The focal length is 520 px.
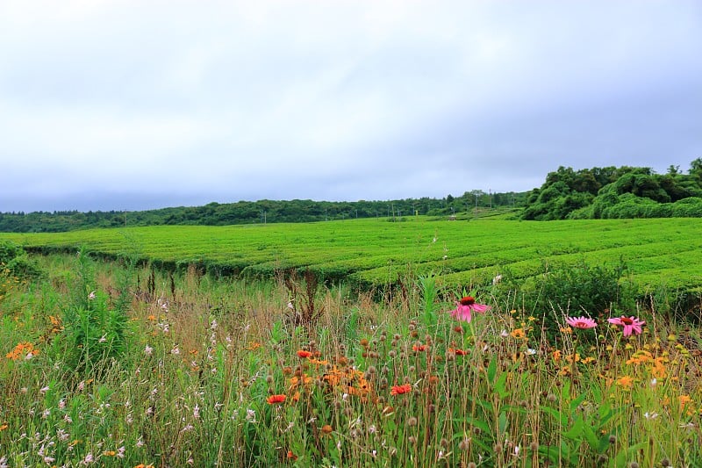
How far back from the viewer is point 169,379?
12.3ft

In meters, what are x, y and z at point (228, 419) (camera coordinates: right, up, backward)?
(-0.63, -0.96, -2.69)

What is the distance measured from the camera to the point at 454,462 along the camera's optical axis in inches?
81.1

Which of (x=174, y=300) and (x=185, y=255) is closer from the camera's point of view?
(x=174, y=300)

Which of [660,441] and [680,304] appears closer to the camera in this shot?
[660,441]

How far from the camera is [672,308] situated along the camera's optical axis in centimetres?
585

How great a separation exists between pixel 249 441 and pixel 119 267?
33.9ft

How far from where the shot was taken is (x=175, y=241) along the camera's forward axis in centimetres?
1959

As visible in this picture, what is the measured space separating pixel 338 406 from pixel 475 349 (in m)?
0.70

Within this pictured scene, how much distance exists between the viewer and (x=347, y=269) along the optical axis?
8.83 m

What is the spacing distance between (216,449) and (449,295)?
3.42 meters

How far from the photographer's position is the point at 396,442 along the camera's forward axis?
2307 millimetres

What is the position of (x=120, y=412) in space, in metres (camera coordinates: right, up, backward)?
(-1.29, -1.00, -2.91)

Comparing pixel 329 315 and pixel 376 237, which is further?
pixel 376 237

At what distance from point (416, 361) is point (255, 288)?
655 centimetres

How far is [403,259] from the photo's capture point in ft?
31.5

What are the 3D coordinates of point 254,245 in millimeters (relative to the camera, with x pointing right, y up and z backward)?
(-3040, -361, -16422)

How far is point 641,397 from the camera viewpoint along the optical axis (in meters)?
2.36

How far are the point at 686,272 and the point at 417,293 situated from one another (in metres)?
3.91

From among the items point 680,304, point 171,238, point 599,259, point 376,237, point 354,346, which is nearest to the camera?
point 354,346

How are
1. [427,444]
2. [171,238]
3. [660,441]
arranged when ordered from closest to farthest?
[660,441] → [427,444] → [171,238]

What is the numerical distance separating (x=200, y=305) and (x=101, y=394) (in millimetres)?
4085

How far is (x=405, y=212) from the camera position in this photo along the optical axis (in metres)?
69.9
